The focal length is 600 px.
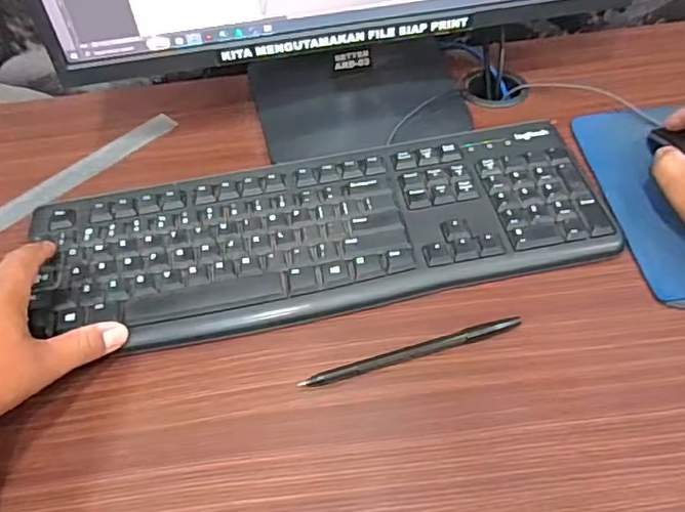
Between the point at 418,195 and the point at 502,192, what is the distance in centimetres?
6.4

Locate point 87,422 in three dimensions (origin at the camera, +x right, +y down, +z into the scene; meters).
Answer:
(-0.163, 0.106, 0.383)

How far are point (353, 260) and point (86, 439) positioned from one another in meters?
0.209

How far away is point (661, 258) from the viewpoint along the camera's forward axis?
0.428 metres

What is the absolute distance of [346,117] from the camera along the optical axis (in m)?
0.551

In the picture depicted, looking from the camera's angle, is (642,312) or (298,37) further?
(298,37)

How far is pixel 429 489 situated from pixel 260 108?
39.2cm

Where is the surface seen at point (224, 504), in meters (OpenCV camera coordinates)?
(-0.068, 0.143, 0.344)

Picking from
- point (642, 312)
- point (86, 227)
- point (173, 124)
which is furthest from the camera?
point (173, 124)

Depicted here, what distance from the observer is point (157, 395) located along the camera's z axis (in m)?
0.393

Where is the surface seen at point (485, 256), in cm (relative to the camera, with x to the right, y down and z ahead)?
(10.3, 0.0, 42.9)

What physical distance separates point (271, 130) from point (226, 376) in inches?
10.14

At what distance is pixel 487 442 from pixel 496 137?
26.7 cm

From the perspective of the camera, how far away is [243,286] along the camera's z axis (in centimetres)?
42.5

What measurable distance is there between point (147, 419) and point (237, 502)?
83 mm

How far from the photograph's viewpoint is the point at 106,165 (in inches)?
21.83

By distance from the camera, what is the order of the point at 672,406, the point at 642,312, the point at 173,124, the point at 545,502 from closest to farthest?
1. the point at 545,502
2. the point at 672,406
3. the point at 642,312
4. the point at 173,124

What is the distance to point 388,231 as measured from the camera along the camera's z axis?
44.5 centimetres

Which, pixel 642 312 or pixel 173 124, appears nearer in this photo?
pixel 642 312

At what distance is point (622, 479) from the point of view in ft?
1.106

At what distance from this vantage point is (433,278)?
1.388ft

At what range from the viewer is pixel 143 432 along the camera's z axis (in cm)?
37.5

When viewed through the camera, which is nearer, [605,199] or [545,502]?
[545,502]
